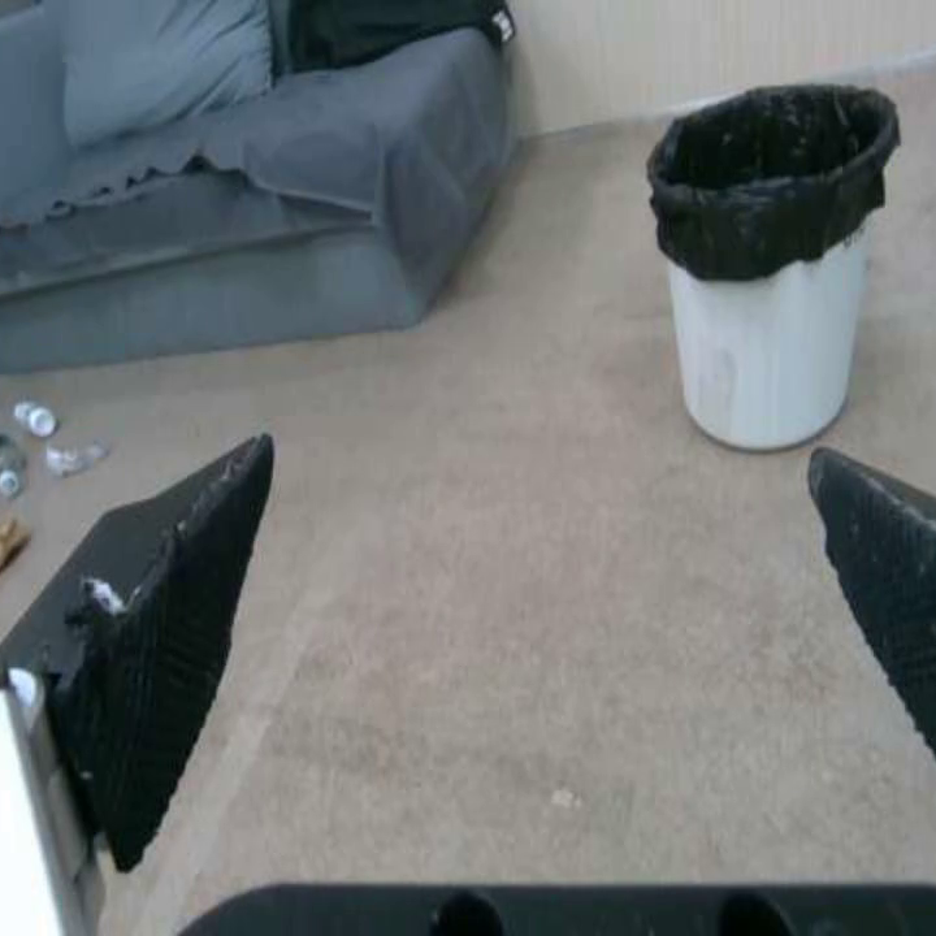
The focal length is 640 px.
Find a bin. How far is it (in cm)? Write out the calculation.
Position in the image: (739, 225)
Edges: (660, 239), (863, 281)
Size in pixels = √((863 − 660)² + (281 − 239)²) = 207 px
True size ≈ 21.8 cm
Depth = focal length × true size ÷ size in pixels = 640 × 21.8 ÷ 207 = 67.4 cm
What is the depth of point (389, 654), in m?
0.729
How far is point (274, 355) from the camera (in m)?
1.333
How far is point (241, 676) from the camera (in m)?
0.763
